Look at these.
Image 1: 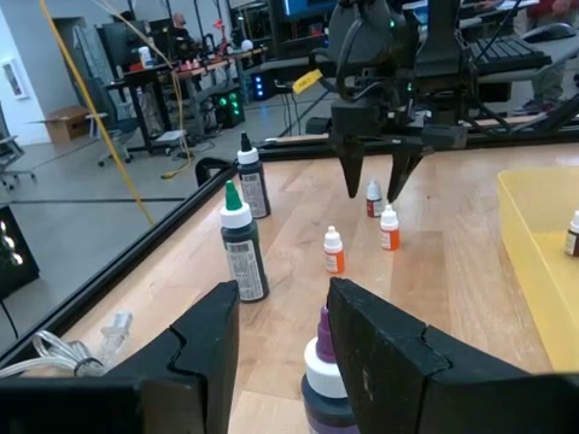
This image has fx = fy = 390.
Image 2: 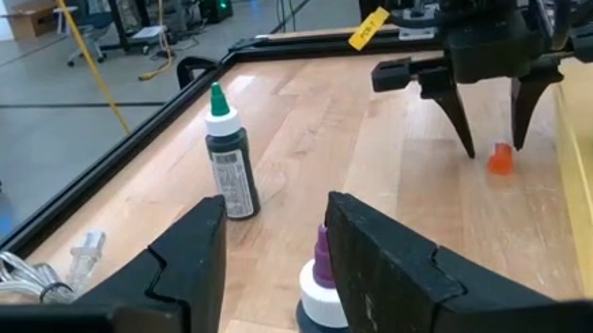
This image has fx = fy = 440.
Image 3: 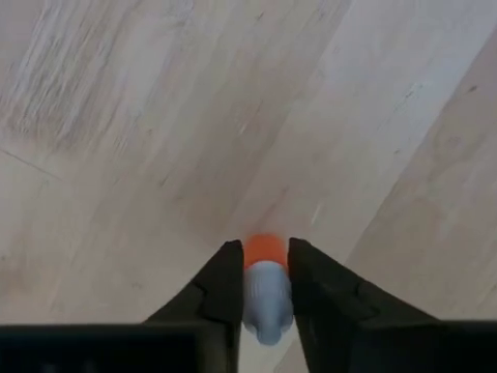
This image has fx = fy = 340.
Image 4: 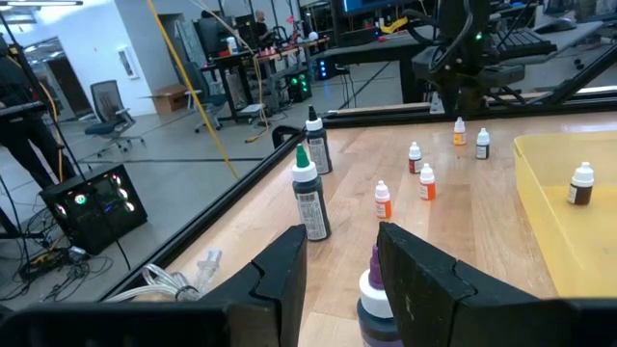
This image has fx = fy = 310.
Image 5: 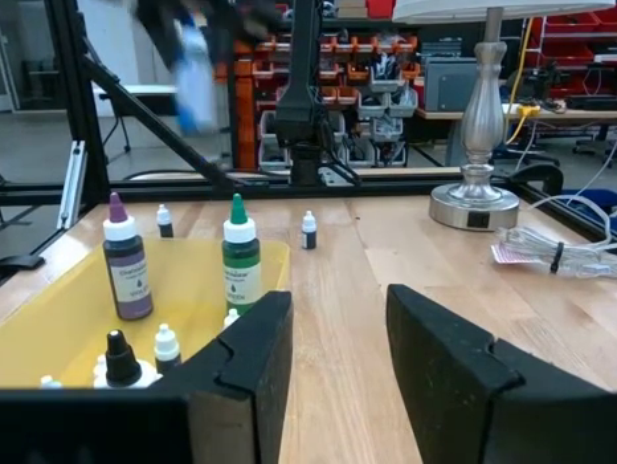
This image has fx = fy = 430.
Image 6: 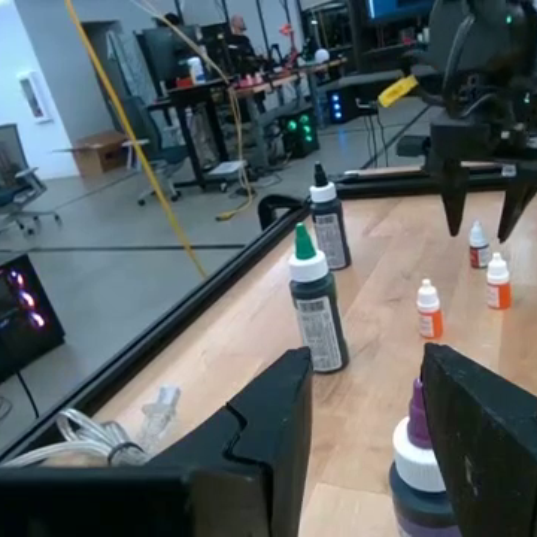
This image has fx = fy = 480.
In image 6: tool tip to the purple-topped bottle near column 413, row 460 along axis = 7.3 cm
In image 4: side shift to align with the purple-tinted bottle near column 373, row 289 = 3.3 cm right
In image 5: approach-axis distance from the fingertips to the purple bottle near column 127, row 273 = 24.8 cm
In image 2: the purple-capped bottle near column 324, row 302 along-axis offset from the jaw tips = 7.1 cm
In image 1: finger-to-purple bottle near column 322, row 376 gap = 12.4 cm
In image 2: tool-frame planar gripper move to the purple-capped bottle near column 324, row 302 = 3.3 cm right, then 9.3 cm down
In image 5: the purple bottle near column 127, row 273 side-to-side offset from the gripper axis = 16.5 cm left
